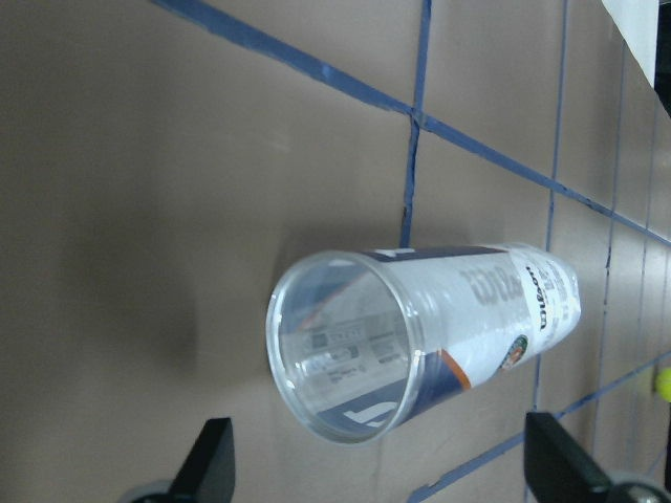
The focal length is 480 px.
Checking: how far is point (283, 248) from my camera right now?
roughly 21.9 cm
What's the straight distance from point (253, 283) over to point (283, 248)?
roughly 2.2 cm
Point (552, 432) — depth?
roughly 13.1 cm
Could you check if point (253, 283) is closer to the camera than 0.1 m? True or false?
false
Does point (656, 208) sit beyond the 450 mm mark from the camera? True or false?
true
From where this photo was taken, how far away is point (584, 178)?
roughly 54.1 cm
